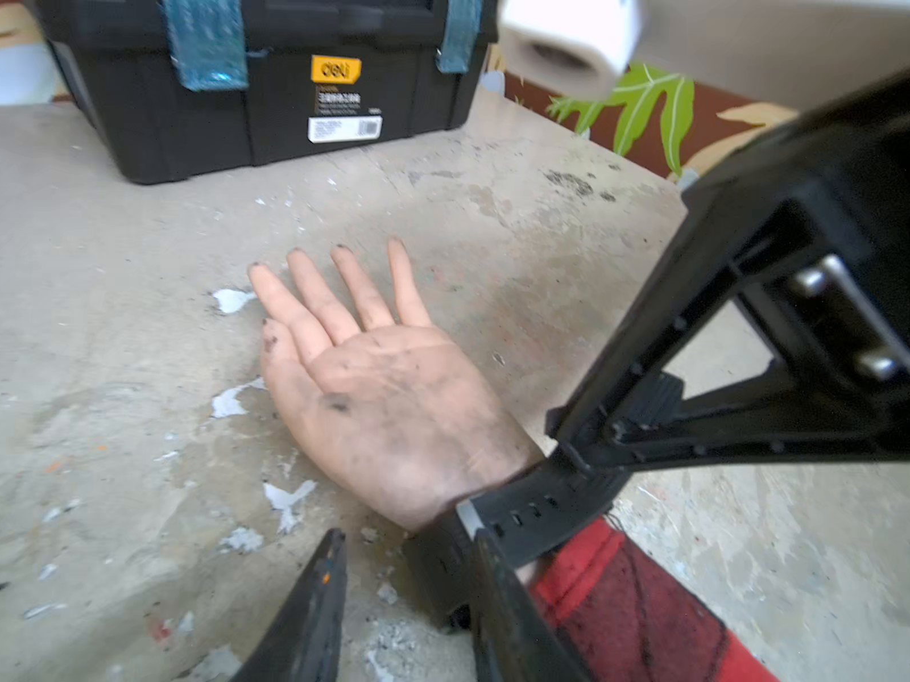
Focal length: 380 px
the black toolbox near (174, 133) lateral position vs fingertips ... Left: 18 centimetres
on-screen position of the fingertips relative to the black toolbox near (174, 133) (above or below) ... Below
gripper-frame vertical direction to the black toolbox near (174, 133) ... Up
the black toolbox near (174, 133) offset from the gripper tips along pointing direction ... 26 centimetres
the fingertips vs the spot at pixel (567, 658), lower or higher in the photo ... Higher
